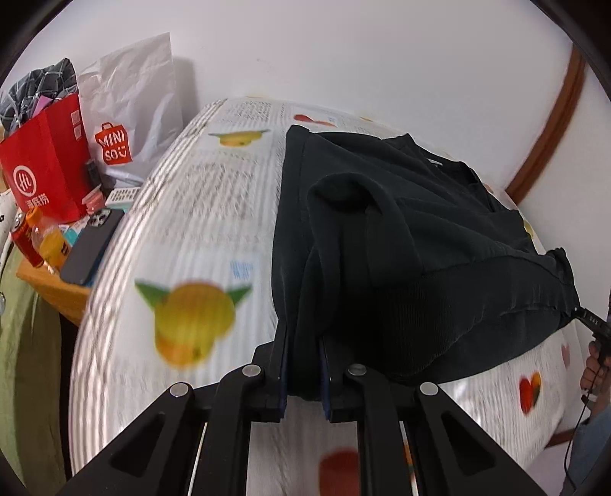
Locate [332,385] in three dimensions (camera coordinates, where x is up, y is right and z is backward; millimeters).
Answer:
(-40, 10, -69)

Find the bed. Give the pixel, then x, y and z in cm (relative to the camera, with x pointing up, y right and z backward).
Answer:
(214, 214), at (4.3, -7.7, -19.3)

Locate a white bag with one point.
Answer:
(134,111)

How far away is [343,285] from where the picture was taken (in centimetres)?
10.3

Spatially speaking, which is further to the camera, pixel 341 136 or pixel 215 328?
pixel 341 136

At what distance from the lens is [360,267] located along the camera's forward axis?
107 mm

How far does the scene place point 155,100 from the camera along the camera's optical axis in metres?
0.297

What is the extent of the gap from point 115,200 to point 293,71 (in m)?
0.448

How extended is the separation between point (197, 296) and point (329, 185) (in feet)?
0.362

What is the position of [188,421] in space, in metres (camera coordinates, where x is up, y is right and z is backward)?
(-0.049, -0.035, -0.053)

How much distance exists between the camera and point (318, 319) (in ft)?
0.321

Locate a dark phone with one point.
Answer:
(90, 248)

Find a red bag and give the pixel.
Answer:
(46, 168)

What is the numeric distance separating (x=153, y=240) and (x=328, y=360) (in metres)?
0.164

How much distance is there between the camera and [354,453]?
10.6 centimetres

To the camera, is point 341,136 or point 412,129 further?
point 412,129

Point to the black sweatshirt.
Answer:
[401, 237]

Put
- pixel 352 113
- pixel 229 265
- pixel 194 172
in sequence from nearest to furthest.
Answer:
pixel 229 265 → pixel 194 172 → pixel 352 113

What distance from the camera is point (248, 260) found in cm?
17.4

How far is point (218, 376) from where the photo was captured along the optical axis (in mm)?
120

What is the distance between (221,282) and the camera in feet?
0.517

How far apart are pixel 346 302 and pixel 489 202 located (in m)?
0.454
